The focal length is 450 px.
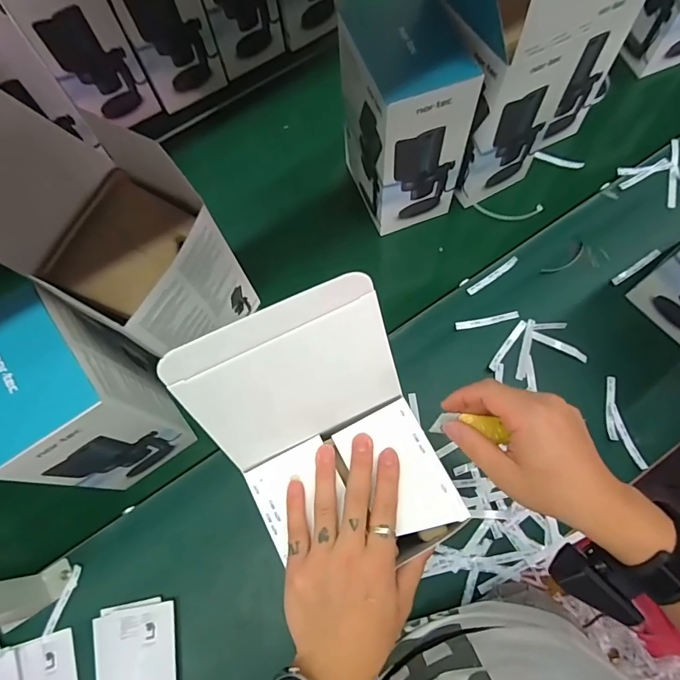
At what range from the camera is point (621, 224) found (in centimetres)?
68.9

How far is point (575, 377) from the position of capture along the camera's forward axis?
1.964ft

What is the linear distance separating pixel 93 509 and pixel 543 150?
961 mm

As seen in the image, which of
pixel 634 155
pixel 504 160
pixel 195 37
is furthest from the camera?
pixel 634 155

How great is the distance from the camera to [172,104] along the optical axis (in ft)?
2.61

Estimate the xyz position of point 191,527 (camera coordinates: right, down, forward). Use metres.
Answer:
(-0.190, 0.244, 0.565)

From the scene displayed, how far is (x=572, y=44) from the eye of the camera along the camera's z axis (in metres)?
0.52

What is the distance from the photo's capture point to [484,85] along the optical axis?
540mm

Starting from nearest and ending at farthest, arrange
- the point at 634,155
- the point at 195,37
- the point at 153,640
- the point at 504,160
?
the point at 153,640 < the point at 504,160 < the point at 195,37 < the point at 634,155

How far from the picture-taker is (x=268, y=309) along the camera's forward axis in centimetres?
28.2

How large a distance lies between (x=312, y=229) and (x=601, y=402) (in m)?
0.56

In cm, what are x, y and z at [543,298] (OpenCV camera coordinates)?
(29.6, -5.7, 64.4)

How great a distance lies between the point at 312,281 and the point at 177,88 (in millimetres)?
370

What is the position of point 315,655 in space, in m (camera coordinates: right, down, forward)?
(-0.016, 0.213, 0.284)

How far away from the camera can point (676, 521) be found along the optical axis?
28.7 cm

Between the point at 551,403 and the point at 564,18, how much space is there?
41.8 centimetres

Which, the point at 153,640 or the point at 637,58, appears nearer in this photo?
the point at 153,640

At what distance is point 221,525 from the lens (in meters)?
0.56

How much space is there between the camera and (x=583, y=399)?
0.59 meters

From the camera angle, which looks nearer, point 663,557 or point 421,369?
point 663,557

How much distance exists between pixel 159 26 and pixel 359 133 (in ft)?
1.11

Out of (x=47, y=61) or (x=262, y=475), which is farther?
(x=47, y=61)

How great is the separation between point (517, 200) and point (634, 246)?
309 millimetres
